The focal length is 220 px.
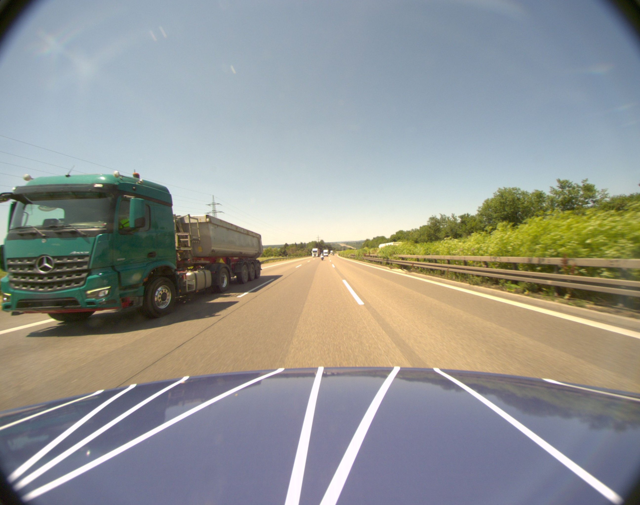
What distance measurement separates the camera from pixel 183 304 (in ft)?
26.6

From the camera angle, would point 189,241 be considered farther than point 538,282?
Yes

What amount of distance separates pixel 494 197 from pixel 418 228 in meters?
39.6

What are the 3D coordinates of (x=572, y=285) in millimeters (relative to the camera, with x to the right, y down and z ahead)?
(6081, 740, 5443)

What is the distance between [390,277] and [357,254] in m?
24.8

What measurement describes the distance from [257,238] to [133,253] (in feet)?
31.8

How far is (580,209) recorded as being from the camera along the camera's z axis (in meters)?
28.4

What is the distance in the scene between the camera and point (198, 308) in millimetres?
7280

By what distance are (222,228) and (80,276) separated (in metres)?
5.34

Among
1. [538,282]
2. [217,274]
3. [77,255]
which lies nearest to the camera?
[77,255]

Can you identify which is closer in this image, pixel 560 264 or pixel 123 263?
pixel 123 263

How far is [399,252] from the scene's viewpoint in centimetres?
1863

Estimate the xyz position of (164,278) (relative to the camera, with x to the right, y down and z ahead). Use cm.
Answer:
(-463, 70, 661)

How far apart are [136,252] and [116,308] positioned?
4.36 feet

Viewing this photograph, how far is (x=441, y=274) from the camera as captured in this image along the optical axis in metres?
11.6

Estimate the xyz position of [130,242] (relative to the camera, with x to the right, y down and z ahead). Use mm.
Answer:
(-4382, -287, 5178)

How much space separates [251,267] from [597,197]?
4318 centimetres

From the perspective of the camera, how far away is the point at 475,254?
9680 mm

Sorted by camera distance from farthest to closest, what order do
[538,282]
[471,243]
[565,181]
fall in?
[565,181], [471,243], [538,282]

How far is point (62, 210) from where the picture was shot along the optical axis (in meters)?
5.68

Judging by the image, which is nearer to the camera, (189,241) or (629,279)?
(629,279)

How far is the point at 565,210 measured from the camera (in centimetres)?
3026

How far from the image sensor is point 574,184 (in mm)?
29745
